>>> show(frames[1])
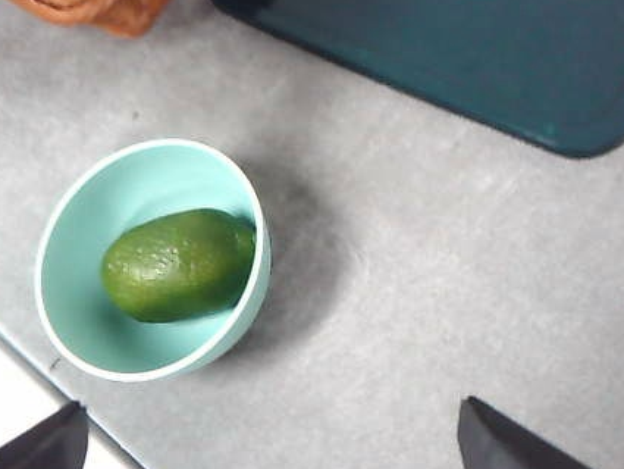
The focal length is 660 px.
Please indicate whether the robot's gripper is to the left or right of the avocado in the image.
right
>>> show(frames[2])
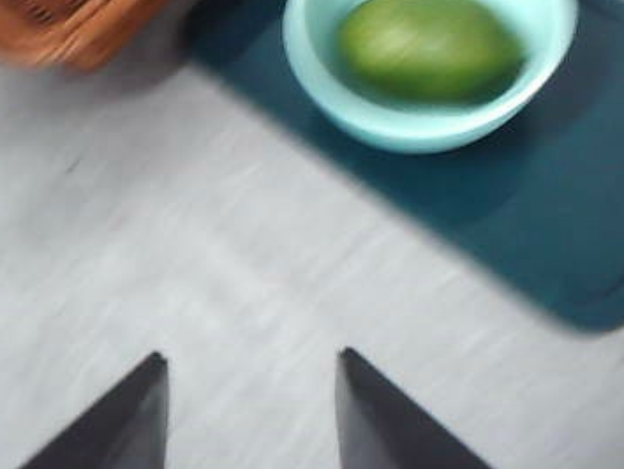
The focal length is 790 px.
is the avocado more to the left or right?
right
